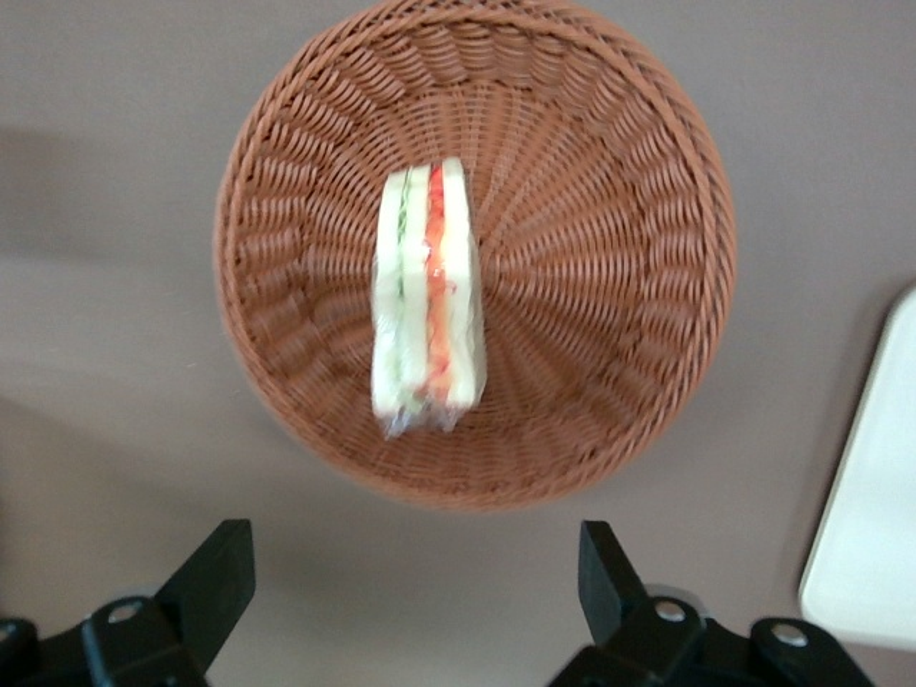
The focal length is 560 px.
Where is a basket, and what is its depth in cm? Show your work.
Pixel: (587, 150)
Edge pixels: (216, 254), (734, 254)
Size in the image = 734 − 216 = 518 px
True size ≈ 29.0 cm
Depth = focal length × true size / size in the image = 560 × 29.0 / 518 = 31.4 cm
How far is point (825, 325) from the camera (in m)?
0.356
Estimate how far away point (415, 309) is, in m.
0.273
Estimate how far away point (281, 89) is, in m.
0.294
